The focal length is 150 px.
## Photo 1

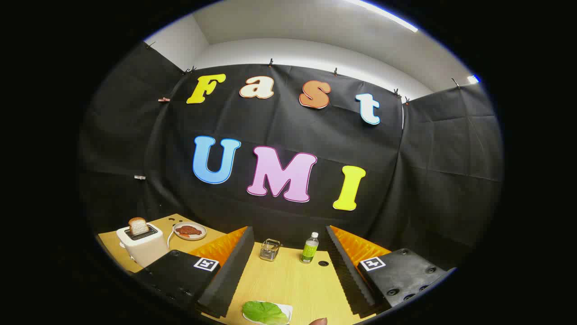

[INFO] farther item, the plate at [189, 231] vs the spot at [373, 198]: The spot at [373, 198]
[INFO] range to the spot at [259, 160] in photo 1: 78.4 centimetres
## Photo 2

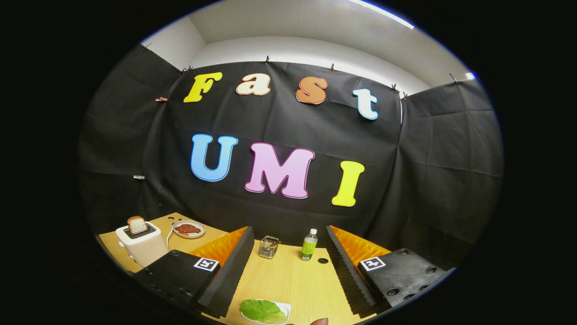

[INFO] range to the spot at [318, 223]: 79.1 centimetres
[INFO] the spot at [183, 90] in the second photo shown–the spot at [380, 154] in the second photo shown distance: 153.2 centimetres
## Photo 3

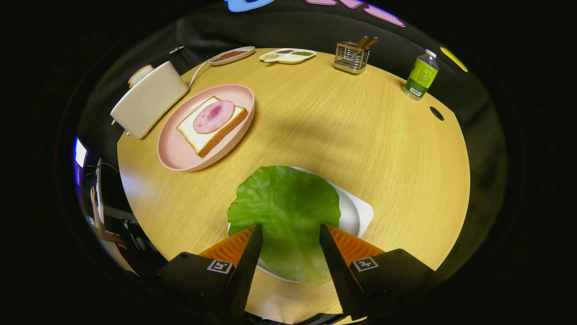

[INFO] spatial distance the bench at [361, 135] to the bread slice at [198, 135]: 26.6 centimetres
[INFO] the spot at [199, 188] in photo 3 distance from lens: 20.4 centimetres
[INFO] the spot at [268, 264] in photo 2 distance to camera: 51.8 centimetres
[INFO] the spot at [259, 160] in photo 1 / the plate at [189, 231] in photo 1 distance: 63.2 centimetres
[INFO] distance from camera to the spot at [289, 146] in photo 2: 77.6 centimetres
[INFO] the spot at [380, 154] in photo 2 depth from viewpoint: 78.0 centimetres
